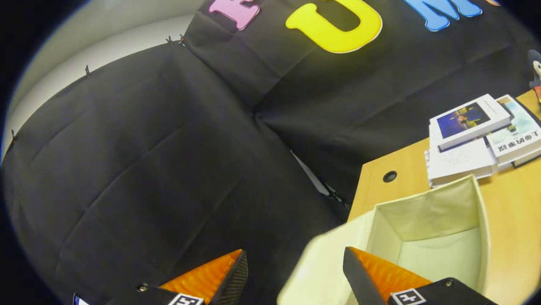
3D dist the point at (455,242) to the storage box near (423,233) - 7.9 centimeters
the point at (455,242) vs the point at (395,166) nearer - the point at (455,242)
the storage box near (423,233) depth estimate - 27.8 centimeters
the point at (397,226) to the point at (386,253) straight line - 6.5 centimeters
